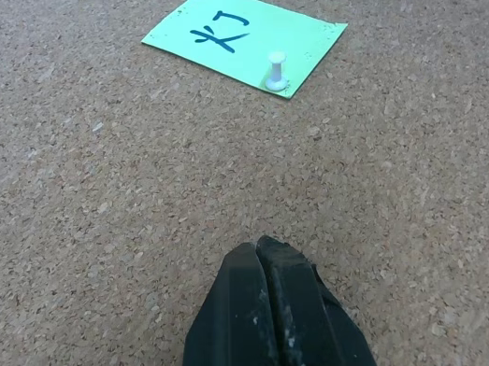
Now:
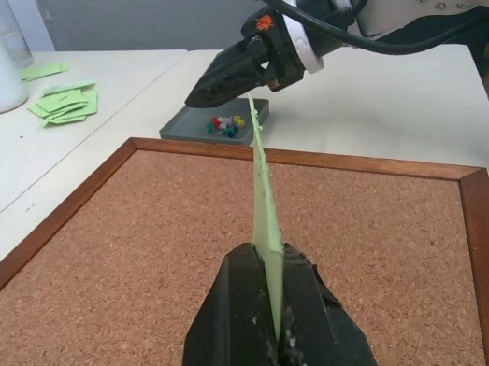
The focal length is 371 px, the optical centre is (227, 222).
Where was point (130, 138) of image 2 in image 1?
out of view
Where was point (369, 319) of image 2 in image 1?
[443, 44]
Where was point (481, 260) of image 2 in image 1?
out of view
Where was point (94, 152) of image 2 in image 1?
out of view
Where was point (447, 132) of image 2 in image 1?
out of view
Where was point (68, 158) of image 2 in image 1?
out of view
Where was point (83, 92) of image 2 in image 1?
out of view
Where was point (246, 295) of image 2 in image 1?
on the gripper
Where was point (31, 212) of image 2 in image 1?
out of view
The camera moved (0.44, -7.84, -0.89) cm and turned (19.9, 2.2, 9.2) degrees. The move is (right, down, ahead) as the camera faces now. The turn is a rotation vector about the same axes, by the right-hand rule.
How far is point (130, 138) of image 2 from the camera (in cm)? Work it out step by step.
Same point in image 1: out of view, so can't triangulate
Depth ≈ 35.6 cm
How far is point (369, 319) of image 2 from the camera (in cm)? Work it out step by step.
Same point in image 1: (443, 44)
Lens distortion: too large to triangulate
Depth ≈ 17.9 cm
